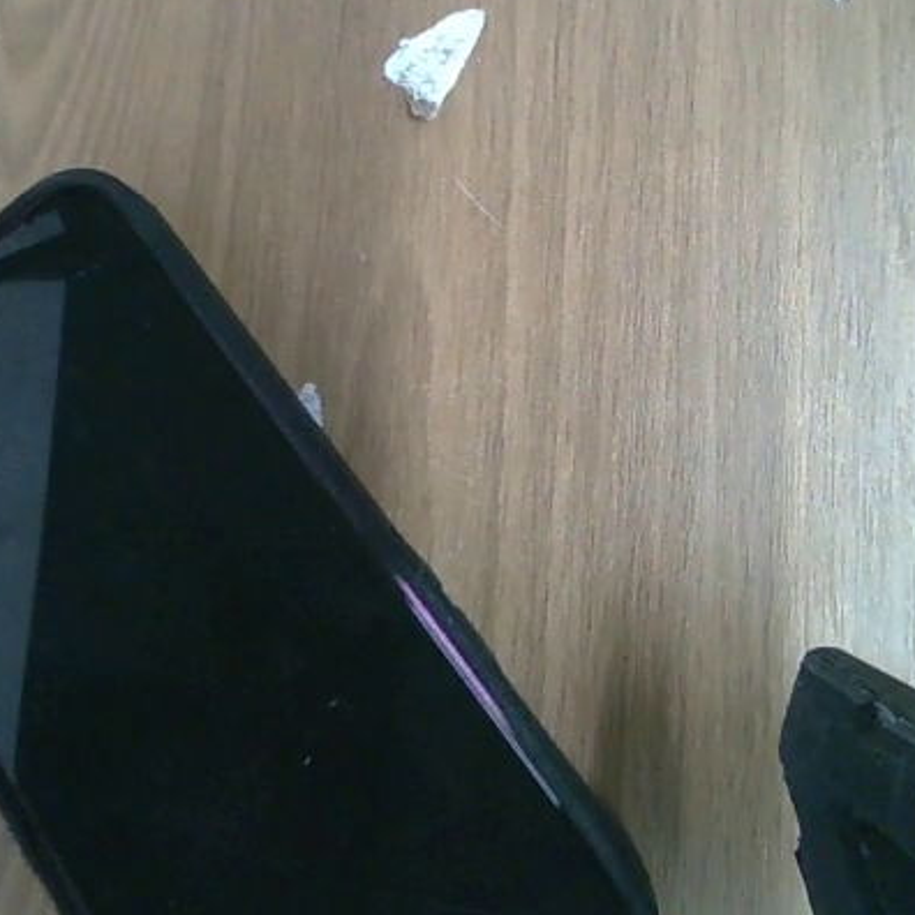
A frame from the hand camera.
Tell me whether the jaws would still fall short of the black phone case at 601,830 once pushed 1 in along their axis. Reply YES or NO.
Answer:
NO
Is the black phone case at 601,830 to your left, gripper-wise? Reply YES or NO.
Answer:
NO
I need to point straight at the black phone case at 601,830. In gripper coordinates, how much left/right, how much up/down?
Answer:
right: 1.3 in; down: 1.4 in
